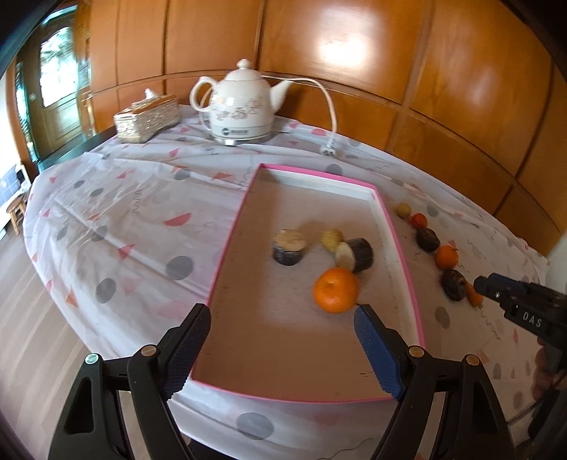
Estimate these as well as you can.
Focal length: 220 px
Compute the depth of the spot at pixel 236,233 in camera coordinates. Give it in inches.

approx. 8.9 inches

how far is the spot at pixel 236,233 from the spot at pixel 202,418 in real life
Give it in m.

approx. 0.185 metres

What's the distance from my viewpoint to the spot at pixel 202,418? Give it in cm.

approx. 12.9 centimetres

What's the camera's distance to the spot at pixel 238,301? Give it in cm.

approx. 19.1 centimetres

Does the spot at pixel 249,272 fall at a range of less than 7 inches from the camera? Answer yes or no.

no

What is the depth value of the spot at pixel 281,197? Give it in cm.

approx. 30.2 centimetres

